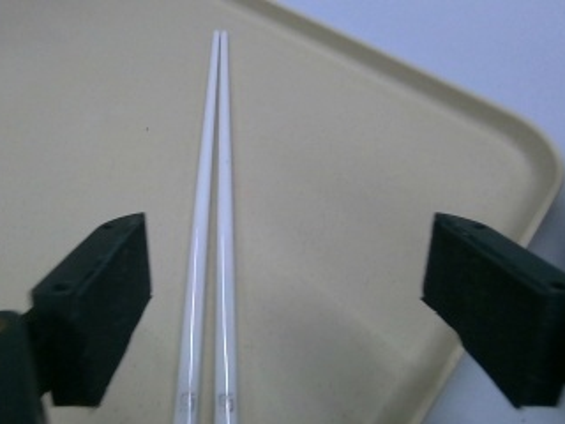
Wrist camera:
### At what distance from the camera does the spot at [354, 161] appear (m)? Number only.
0.182

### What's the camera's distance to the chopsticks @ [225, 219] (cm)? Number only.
15.7

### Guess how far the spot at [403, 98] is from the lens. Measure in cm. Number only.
21.3

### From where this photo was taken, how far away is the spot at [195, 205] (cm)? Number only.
16.1

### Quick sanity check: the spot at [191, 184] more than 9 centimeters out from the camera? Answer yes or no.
yes

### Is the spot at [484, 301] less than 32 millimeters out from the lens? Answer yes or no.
no

